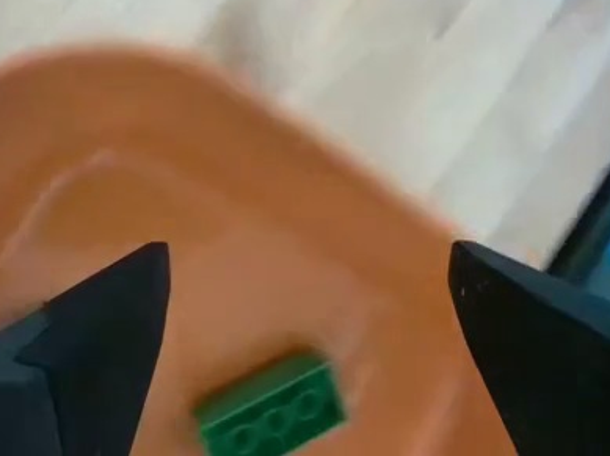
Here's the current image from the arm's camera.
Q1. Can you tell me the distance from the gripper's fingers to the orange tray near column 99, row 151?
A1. 0.157 meters

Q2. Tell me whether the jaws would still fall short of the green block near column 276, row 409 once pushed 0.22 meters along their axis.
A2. nope

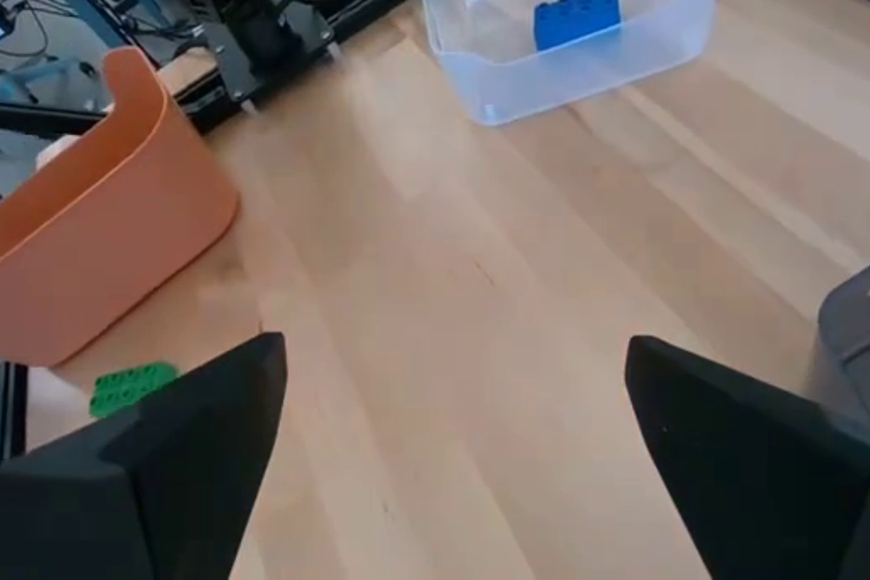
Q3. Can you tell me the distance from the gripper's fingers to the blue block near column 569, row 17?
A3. 0.400 meters

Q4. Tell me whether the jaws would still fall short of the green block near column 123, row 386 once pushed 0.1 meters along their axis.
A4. yep

